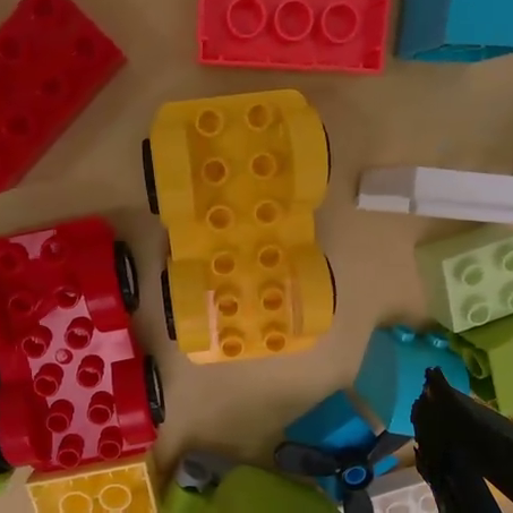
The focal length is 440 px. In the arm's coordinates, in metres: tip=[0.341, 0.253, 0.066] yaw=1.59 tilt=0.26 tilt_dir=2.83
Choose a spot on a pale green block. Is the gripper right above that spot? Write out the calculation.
Pale green block: pixel (477, 275)
Where the gripper would land: (181, 311)
Offset right in the picture: about 0.114 m
Offset up in the picture: about 0.006 m
Picture right, in the arm's axes = (cos(yaw), sin(yaw)) = (cos(1.59), sin(1.59)) = (-0.019, 1.000)
Picture up, in the arm's axes = (-sin(yaw), cos(yaw)) = (-1.000, -0.019)
Move = offset right * picture right + offset up * picture up = 0.114 * (-0.019, 1.000) + 0.006 * (-1.000, -0.019) = (-0.008, 0.114) m
Target = tip + move = (0.341, 0.253) + (-0.008, 0.114) = (0.333, 0.367) m
Length of the move = sqrt((-0.008)^2 + 0.114^2) = 0.114 m
Lined up (within 0.02 m)? 0.114 >= 0.02, so no
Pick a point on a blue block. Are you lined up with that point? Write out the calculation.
Blue block: pixel (475, 14)
Where the gripper would land: (181, 311)
Offset right in the picture: about 0.093 m
Offset up in the picture: about 0.094 m
Picture right, in the arm's axes = (cos(yaw), sin(yaw)) = (cos(1.59), sin(1.59)) = (-0.019, 1.000)
Picture up, in the arm's axes = (-sin(yaw), cos(yaw)) = (-1.000, -0.019)
Move = offset right * picture right + offset up * picture up = 0.093 * (-0.019, 1.000) + 0.094 * (-1.000, -0.019) = (-0.096, 0.091) m
Target = tip + move = (0.341, 0.253) + (-0.096, 0.091) = (0.245, 0.344) m
Length of the move = sqrt((-0.096)^2 + 0.091^2) = 0.132 m
Lined up (within 0.02 m)? 0.132 >= 0.02, so no
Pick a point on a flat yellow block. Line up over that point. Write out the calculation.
Flat yellow block: pixel (94, 488)
Where the gripper would land: (181, 311)
Offset right in the picture: about -0.035 m
Offset up in the picture: about -0.077 m
Picture right, in the arm's axes = (cos(yaw), sin(yaw)) = (cos(1.59), sin(1.59)) = (-0.019, 1.000)
Picture up, in the arm's axes = (-sin(yaw), cos(yaw)) = (-1.000, -0.019)
Move = offset right * picture right + offset up * picture up = -0.035 * (-0.019, 1.000) + (-0.077) * (-1.000, -0.019) = (0.078, -0.034) m
Target = tip + move = (0.341, 0.253) + (0.078, -0.034) = (0.419, 0.219) m
Length of the move = sqrt(0.078^2 + (-0.034)^2) = 0.085 m
Already lined up (within 0.02 m)? 0.085 >= 0.02, so no
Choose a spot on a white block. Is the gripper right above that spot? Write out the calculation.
White block: pixel (468, 195)
Where the gripper would land: (181, 311)
Offset right in the picture: about 0.091 m
Offset up in the picture: about 0.039 m
Picture right, in the arm's axes = (cos(yaw), sin(yaw)) = (cos(1.59), sin(1.59)) = (-0.019, 1.000)
Picture up, in the arm's axes = (-sin(yaw), cos(yaw)) = (-1.000, -0.019)
Move = offset right * picture right + offset up * picture up = 0.091 * (-0.019, 1.000) + 0.039 * (-1.000, -0.019) = (-0.041, 0.090) m
Target = tip + move = (0.341, 0.253) + (-0.041, 0.090) = (0.300, 0.343) m
Length of the move = sqrt((-0.041)^2 + 0.090^2) = 0.099 m
Lined up (within 0.02 m)? 0.099 >= 0.02, so no
